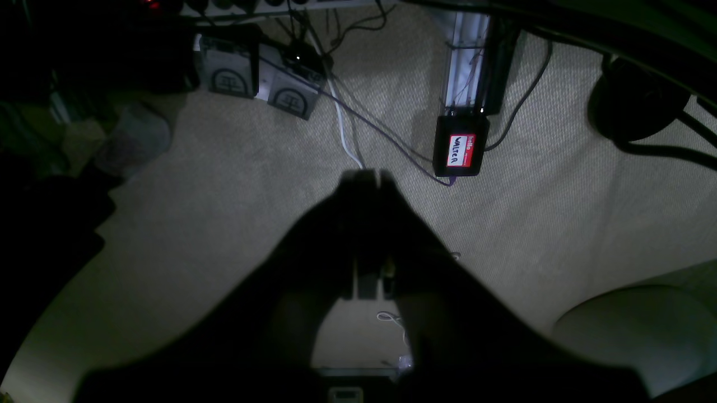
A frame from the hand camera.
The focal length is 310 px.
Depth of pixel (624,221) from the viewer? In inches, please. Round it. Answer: It's about 10 inches away.
